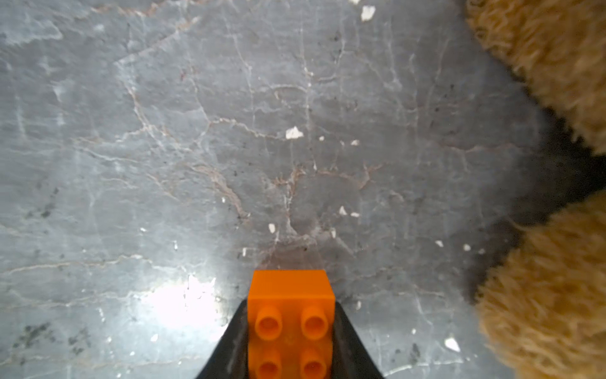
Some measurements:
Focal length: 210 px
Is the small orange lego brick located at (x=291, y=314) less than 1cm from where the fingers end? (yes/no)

No

